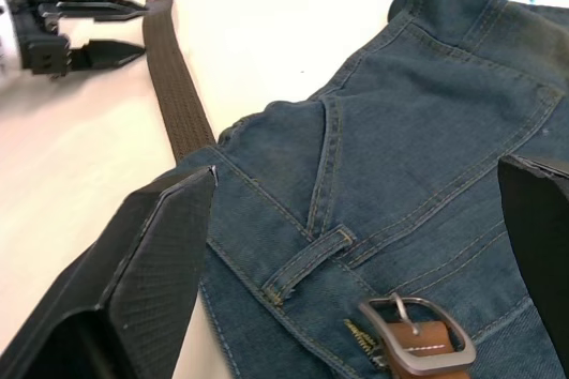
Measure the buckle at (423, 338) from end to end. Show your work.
Real size: about 4.0 cm
Edge pixels: (385, 297), (452, 370)
Size in pixels = sqrt((452 - 385)^2 + (370 - 297)^2) = 99 px
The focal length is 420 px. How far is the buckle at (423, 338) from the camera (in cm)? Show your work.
Depth = focal length * real size / size in pixels = 420 * 4.0 / 99 = 17.0 cm
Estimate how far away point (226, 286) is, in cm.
21.2
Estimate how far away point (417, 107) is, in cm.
30.2
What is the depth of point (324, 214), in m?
0.228
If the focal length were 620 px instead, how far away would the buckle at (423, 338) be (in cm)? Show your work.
Depth = focal length * real size / size in pixels = 620 * 4.0 / 99 = 25.1 cm
